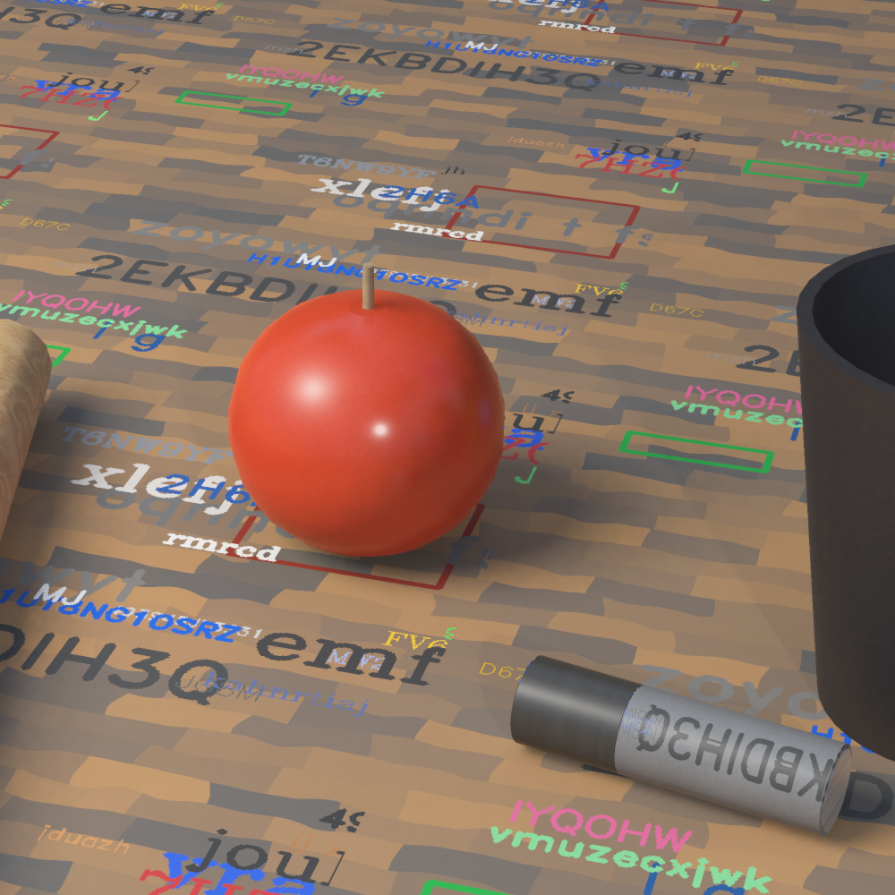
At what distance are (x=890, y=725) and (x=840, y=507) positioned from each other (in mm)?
49

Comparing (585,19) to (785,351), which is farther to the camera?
(585,19)

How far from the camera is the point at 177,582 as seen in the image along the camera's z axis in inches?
22.26

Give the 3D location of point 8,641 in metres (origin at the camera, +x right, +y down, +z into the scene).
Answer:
(-0.093, 0.041, 0.543)

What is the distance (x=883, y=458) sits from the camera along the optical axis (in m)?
0.474

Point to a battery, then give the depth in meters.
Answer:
(682,744), 0.491 meters

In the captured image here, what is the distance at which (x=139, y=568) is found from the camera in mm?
570

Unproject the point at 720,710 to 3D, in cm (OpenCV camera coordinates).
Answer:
(5.3, 5.1, 49.5)

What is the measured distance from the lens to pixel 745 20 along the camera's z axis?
90.2 cm

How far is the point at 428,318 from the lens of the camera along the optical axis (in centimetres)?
55.9

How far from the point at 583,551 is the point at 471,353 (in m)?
0.056

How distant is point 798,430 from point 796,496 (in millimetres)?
33

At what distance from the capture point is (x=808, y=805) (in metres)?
0.481

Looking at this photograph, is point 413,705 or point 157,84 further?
point 157,84

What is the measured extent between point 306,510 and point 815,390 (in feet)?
0.403

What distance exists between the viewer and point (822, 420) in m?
0.486

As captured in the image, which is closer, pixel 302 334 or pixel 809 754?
pixel 809 754

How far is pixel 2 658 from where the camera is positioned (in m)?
0.537
